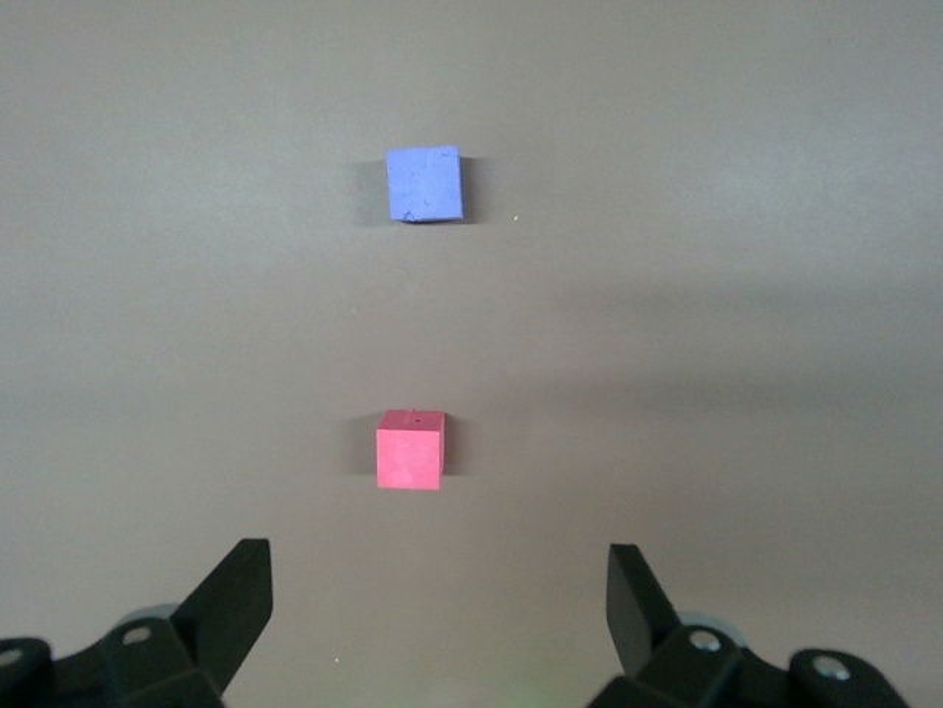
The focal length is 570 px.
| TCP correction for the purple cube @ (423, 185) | left 1.4 inches, then up 7.2 inches |
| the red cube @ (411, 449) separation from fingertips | 14.9 inches |
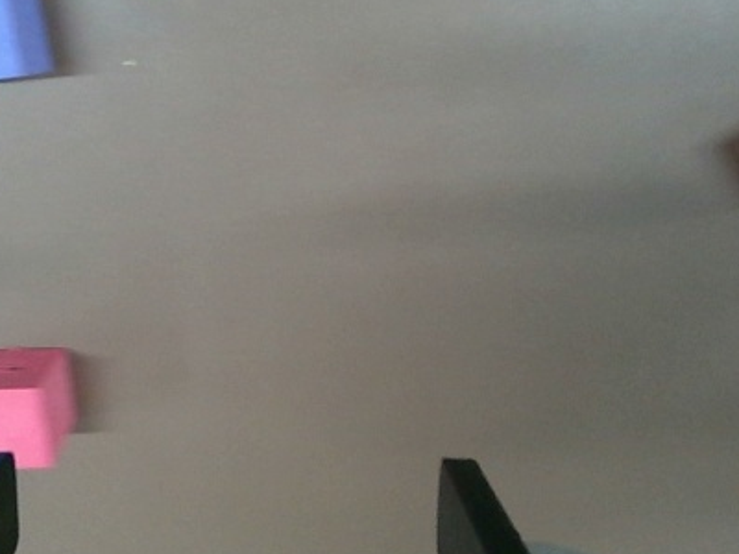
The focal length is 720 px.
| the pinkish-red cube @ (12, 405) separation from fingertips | 13.3 inches |
